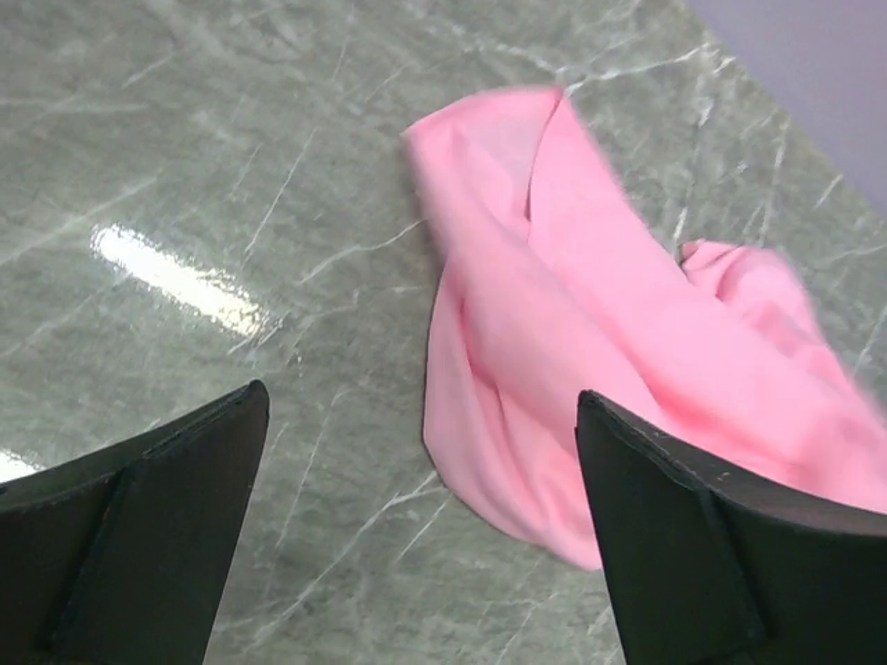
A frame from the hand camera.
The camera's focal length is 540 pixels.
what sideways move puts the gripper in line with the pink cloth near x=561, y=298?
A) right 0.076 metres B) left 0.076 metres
A
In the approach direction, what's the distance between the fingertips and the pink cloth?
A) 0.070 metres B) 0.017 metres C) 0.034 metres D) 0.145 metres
D
